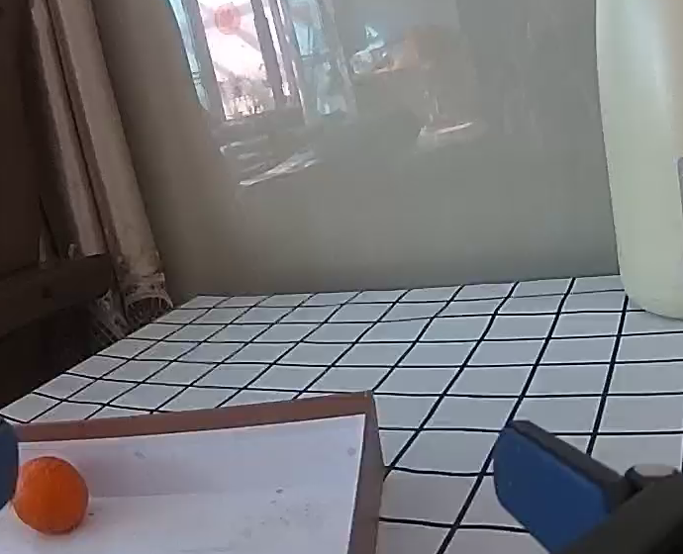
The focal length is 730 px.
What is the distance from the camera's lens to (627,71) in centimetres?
41.9

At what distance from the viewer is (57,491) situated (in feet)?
1.090

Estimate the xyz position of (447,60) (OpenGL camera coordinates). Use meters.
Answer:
(0.091, 0.178, -0.591)

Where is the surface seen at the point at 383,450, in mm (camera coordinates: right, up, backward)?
(23, -89, -375)

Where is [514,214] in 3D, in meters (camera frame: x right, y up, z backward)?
(0.145, 0.051, -0.605)

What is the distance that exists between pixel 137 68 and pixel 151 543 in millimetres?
554

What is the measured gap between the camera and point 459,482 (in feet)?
1.083

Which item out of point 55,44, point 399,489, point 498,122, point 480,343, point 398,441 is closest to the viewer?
point 399,489

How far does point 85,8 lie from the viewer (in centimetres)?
70.3

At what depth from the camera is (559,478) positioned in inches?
4.19

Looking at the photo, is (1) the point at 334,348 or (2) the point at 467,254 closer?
(1) the point at 334,348

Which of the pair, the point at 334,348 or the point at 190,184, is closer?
the point at 334,348

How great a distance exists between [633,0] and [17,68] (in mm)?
588

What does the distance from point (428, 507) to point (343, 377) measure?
170mm

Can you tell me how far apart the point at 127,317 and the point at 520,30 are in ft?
1.627

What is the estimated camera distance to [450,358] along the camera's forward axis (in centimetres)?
47.0

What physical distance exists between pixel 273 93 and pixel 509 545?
502mm

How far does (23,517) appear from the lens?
0.328 metres

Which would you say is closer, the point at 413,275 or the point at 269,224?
the point at 413,275

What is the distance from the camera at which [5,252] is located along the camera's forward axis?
0.668 metres

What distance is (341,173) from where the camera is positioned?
2.190 ft

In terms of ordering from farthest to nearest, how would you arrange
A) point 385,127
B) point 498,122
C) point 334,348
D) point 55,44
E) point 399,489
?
point 55,44 > point 385,127 > point 498,122 > point 334,348 > point 399,489

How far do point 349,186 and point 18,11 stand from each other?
1.296 feet
